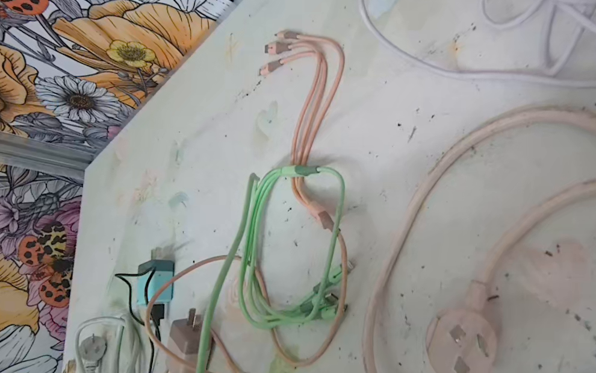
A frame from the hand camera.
As seen in the photo, which lies farther from the camera: the spot at [391, 29] or the spot at [191, 16]? Answer in a sentence. Given the spot at [391, 29] and the spot at [191, 16], the farther one from the lens is the spot at [191, 16].
How far is the spot at [529, 193] from where the picture was taken? No need to be exact. Answer in a sentence. The distance from the camera to the spot at [529, 193] is 20 cm.
How distant is the spot at [329, 321] from the spot at [190, 8]? No need to be exact. Answer in a sentence. The 3D distance between the spot at [190, 8] and the spot at [329, 321] comes to 46 cm.
What's the distance from my viewpoint to the spot at [329, 321]? No need to be exact. Answer in a sentence. The spot at [329, 321] sits 30 cm from the camera.
What distance separates the spot at [190, 8] from the camera? No need to be exact. Answer in a sentence. Seen from the camera, the spot at [190, 8] lies at a depth of 59 cm.
